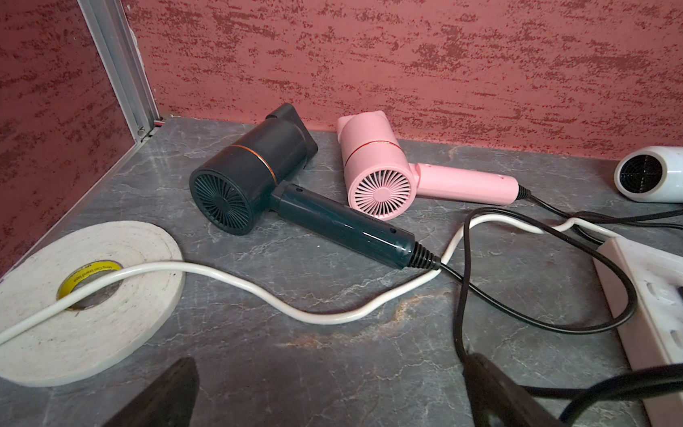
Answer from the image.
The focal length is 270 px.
Estimate the camera's range to the spot at pixel (x=410, y=276). No need to be exact. Use a full sentence. The estimated depth of the spot at pixel (x=410, y=276) from the camera is 247mm.
Please verify whether the lens is less than 200mm from the spot at pixel (x=493, y=91). (Y/N) N
hey which is further back, the spot at pixel (x=517, y=418) or the spot at pixel (x=350, y=376)
Use a full sentence. Comparing the spot at pixel (x=517, y=418) with the spot at pixel (x=350, y=376), the object at greater depth is the spot at pixel (x=350, y=376).
